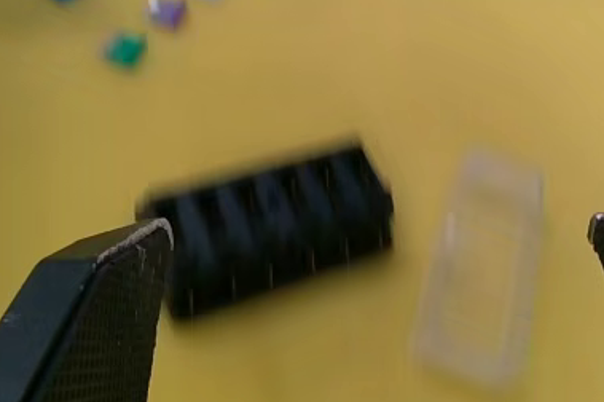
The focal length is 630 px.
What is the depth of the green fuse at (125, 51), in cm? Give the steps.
True span: about 1.9 cm
Opposite edges: (105, 51), (145, 51)
Span in the image = 145 - 105 = 40 px
Distance = focal length * true span / span in the image = 630 * 1.9 / 40 = 29.9 cm
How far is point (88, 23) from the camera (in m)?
0.308
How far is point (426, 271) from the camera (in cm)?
26.8
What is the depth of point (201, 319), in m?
0.232
